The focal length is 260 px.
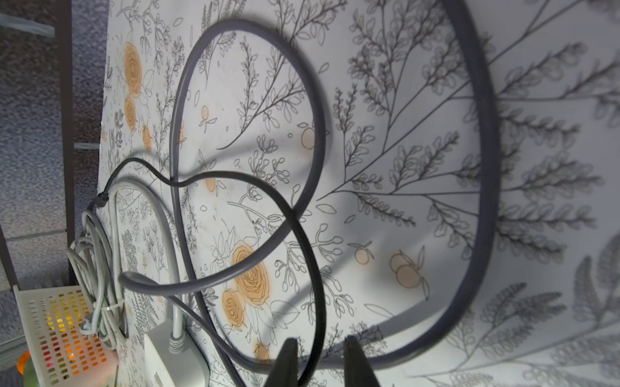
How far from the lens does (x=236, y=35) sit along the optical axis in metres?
0.141

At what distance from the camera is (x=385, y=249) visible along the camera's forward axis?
10.3 cm

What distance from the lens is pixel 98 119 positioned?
37.0 cm

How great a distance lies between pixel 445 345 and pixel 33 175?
53.9cm

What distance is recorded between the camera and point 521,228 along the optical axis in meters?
0.074

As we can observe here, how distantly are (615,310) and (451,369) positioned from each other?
0.052 m

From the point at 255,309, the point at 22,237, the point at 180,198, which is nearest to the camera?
the point at 255,309

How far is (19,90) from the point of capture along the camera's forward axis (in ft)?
0.988

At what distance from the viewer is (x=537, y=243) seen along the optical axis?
0.072 metres

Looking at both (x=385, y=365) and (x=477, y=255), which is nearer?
(x=477, y=255)

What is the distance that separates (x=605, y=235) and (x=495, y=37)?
0.057m

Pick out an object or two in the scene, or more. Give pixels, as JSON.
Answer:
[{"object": "thin black cable", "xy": [321, 304]}]

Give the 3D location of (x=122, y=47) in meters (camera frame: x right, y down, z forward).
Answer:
(-0.171, -0.124, 0.244)

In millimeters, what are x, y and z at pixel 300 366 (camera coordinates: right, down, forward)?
(-6, 97, 150)

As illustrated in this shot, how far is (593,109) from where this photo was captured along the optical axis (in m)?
0.062

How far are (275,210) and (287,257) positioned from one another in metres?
0.026

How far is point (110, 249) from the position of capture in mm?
407

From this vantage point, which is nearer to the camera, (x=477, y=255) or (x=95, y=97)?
(x=477, y=255)
